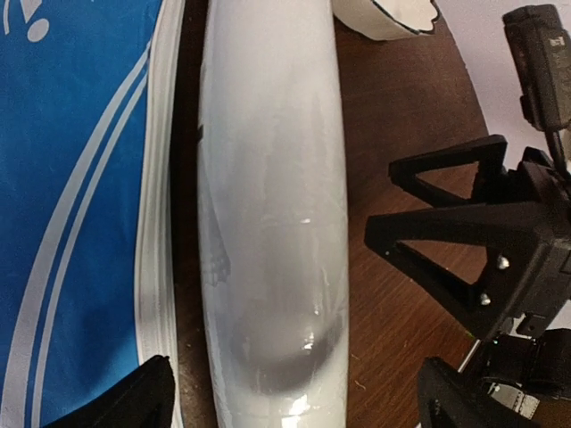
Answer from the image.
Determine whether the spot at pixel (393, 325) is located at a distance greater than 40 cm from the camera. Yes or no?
no
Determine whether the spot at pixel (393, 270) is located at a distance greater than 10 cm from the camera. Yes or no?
yes
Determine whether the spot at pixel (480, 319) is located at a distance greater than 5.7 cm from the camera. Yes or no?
yes
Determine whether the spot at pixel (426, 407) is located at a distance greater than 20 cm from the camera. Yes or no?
no
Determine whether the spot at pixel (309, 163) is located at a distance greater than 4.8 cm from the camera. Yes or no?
yes
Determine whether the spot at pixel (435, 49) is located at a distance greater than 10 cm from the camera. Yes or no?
yes
